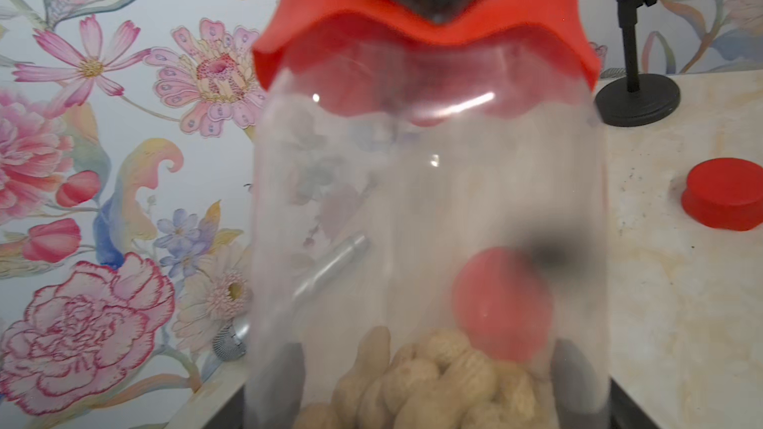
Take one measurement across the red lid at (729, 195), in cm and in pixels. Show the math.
Real span: about 7.0 cm
Edge pixels: (726, 228), (734, 158)
Span in pixels = sqrt((734 - 726)^2 + (228 - 158)^2) = 70 px
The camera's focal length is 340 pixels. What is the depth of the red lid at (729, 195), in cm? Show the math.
Distance = focal length * real span / span in pixels = 340 * 7.0 / 70 = 34.0 cm
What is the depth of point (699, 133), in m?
0.424
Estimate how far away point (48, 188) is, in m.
0.341
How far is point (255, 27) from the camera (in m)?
0.466
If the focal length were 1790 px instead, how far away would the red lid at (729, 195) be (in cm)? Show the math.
Distance = focal length * real span / span in pixels = 1790 * 7.0 / 70 = 179.0 cm
